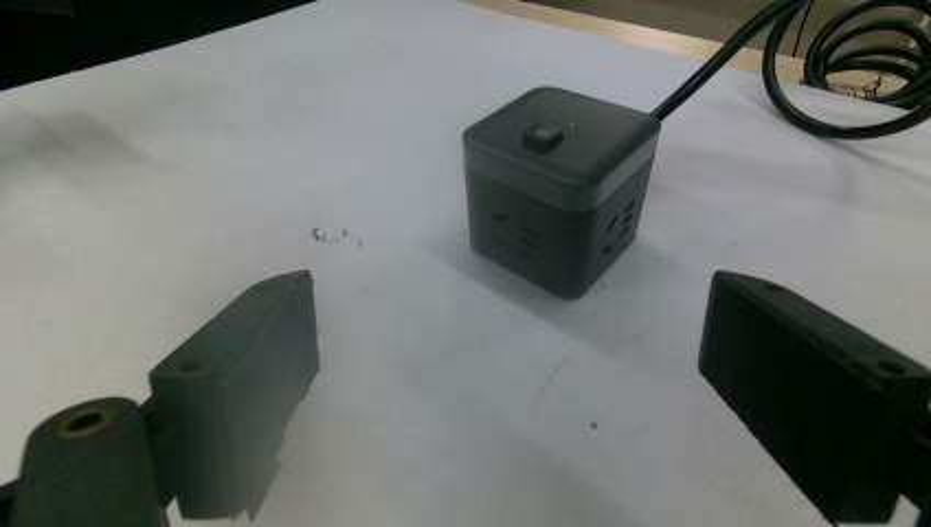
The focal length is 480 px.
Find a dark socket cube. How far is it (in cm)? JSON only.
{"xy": [561, 203], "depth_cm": 16.3}
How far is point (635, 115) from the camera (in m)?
0.183
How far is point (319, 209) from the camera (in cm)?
25.0
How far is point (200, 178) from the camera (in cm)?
28.1
